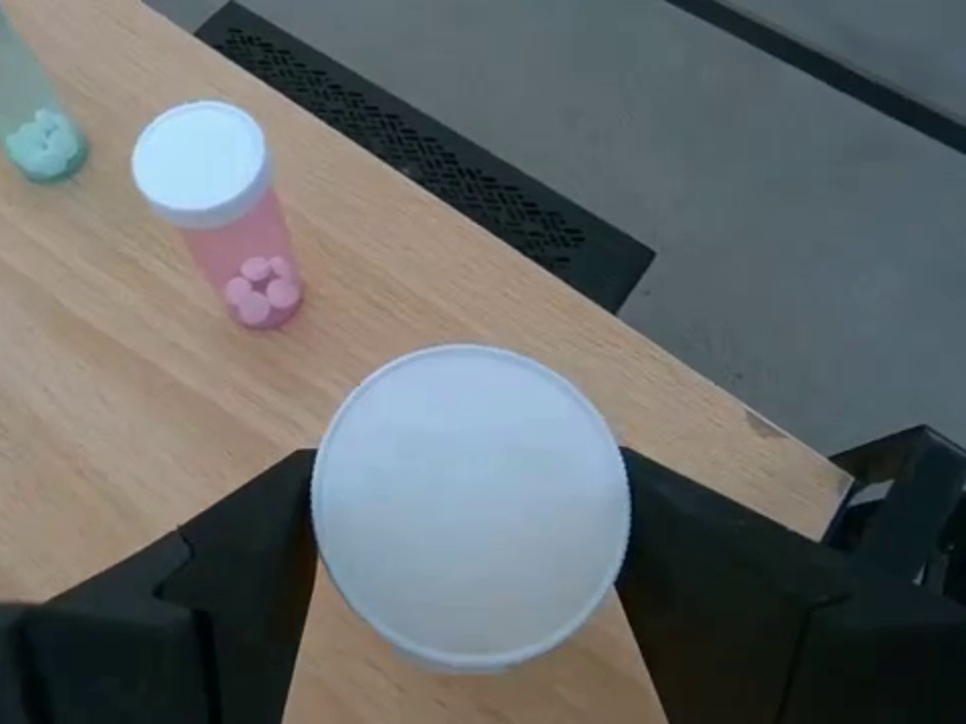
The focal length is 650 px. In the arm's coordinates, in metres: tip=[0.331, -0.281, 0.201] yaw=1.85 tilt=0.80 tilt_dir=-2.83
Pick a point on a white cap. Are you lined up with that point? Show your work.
White cap: at (469, 489)
Spot straight below the gripper: (466, 475)
Offset right in the image ~ 0.000 m
Offset up in the image ~ -0.008 m
Image right, in the arm's axes = (cos(yaw), sin(yaw)) = (cos(1.85), sin(1.85)) = (-0.276, 0.961)
Image up, in the arm's axes = (-sin(yaw), cos(yaw)) = (-0.961, -0.276)
Move = offset right * image right + offset up * image up = 0.000 * (-0.276, 0.961) + (-0.008) * (-0.961, -0.276) = (0.008, 0.002) m
New position = tip + move = (0.331, -0.281) + (0.008, 0.002) = (0.339, -0.279) m
Distance to move = sqrt(0.008**2 + 0.002**2) = 0.008 m
Lined up (within 0.02 m)? 0.008 < 0.02, so yes
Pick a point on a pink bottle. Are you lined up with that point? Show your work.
Pink bottle: at (202, 157)
Spot straight below the gripper: (466, 475)
Offset right in the image ~ -0.049 m
Offset up in the image ~ 0.059 m
Image right, in the arm's axes = (cos(yaw), sin(yaw)) = (cos(1.85), sin(1.85)) = (-0.276, 0.961)
Image up, in the arm's axes = (-sin(yaw), cos(yaw)) = (-0.961, -0.276)
Move = offset right * image right + offset up * image up = -0.049 * (-0.276, 0.961) + 0.059 * (-0.961, -0.276) = (-0.043, -0.063) m
New position = tip + move = (0.331, -0.281) + (-0.043, -0.063) = (0.288, -0.344) m
Distance to move = sqrt((-0.043)**2 + (-0.063)**2) = 0.076 m
Lined up (within 0.02 m)? 0.076 >= 0.02, so no
